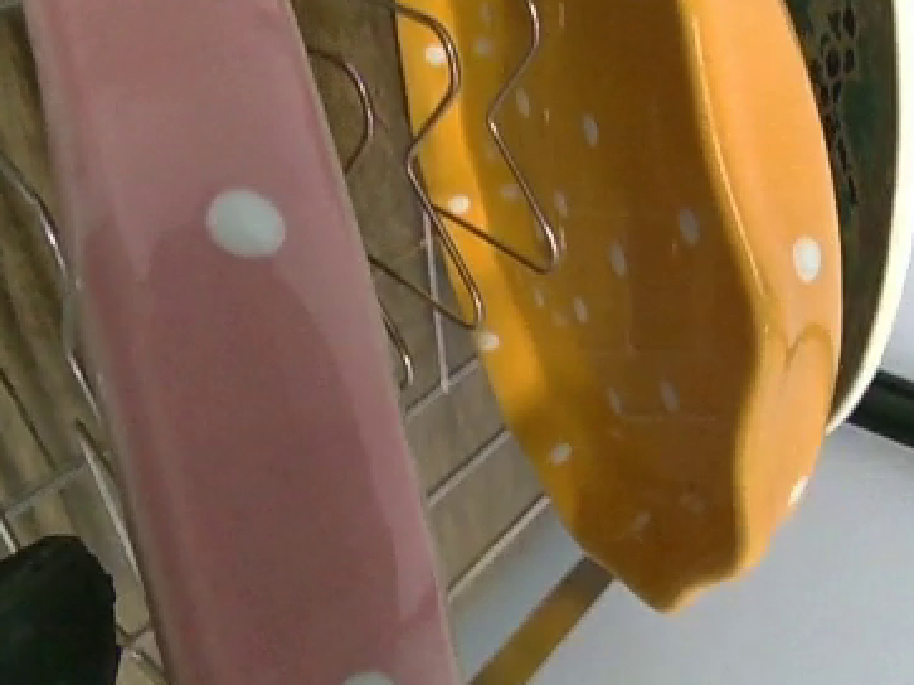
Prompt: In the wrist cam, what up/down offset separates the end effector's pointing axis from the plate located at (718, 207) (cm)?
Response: Up: 1.5 centimeters

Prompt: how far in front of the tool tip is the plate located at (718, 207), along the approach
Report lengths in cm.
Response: 6.2 centimeters

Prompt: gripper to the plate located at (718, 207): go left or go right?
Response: Right

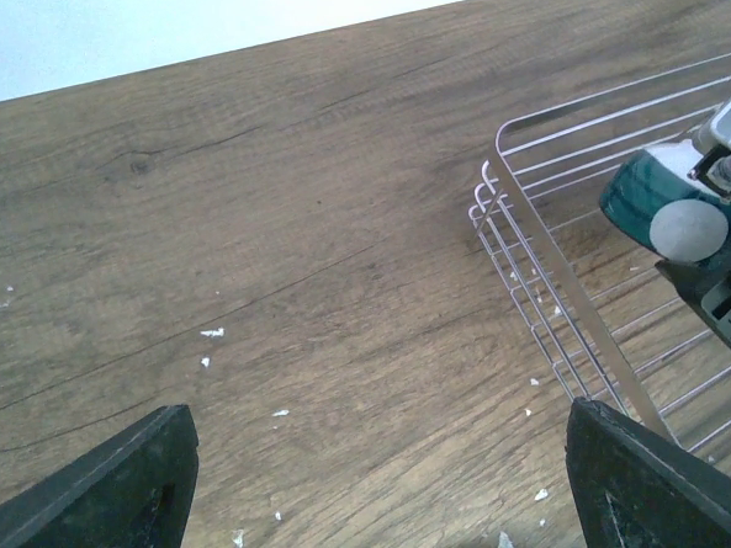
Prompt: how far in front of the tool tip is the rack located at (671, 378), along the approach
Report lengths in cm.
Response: 22.9 centimeters

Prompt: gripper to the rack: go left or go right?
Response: Right

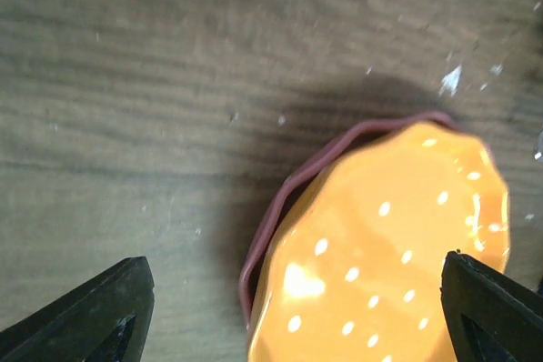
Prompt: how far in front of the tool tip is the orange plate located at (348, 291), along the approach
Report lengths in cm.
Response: 7.7 centimeters

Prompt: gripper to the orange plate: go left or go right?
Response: Right

